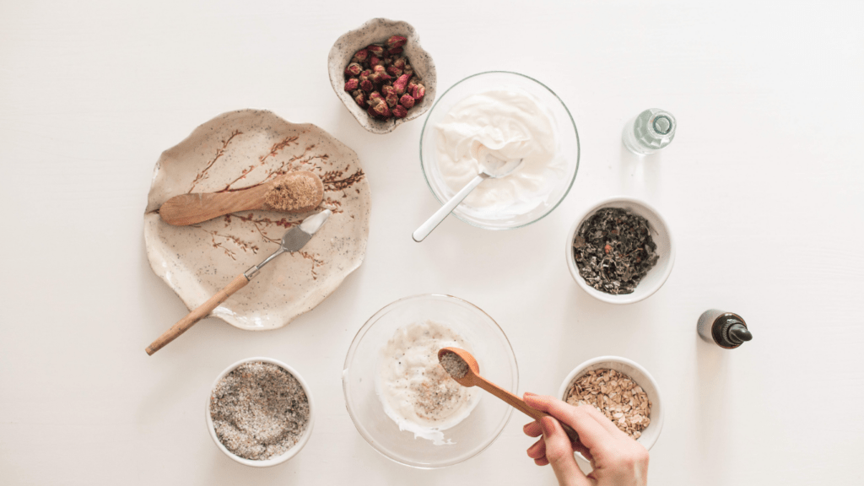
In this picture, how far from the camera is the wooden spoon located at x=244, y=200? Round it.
approximately 49 cm
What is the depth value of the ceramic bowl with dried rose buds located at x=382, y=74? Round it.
approximately 48 cm
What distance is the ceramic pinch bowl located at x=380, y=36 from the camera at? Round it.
approximately 49 cm
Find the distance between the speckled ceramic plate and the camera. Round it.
approximately 50 cm
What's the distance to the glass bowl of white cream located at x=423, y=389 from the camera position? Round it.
approximately 49 cm
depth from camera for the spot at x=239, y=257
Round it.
approximately 50 cm
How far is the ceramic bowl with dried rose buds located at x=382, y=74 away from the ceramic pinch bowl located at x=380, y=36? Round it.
approximately 4 cm
